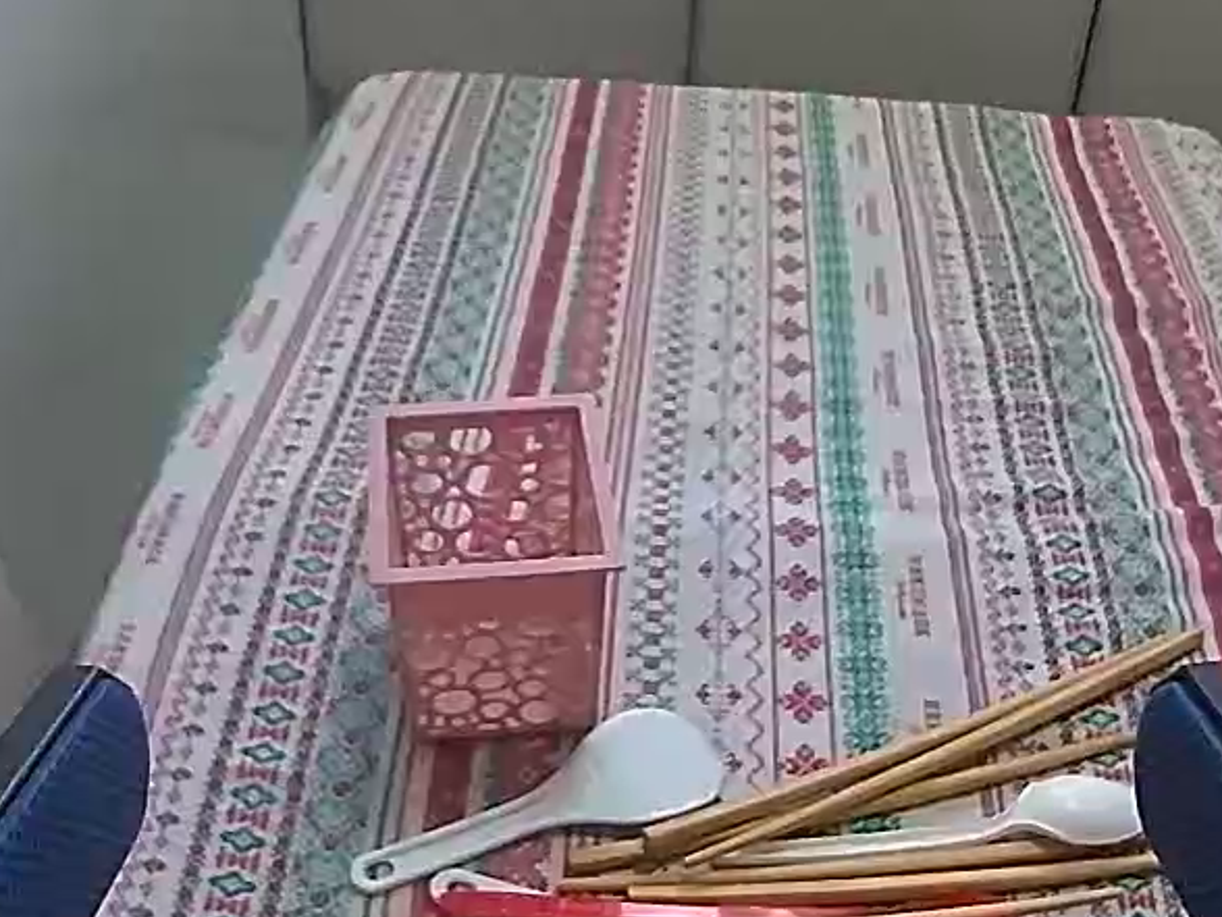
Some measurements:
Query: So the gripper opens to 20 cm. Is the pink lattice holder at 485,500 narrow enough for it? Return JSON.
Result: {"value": true}
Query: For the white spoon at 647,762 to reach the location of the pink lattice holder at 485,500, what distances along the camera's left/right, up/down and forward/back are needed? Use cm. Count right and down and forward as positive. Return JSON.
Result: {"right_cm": -6, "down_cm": -9, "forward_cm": 2}
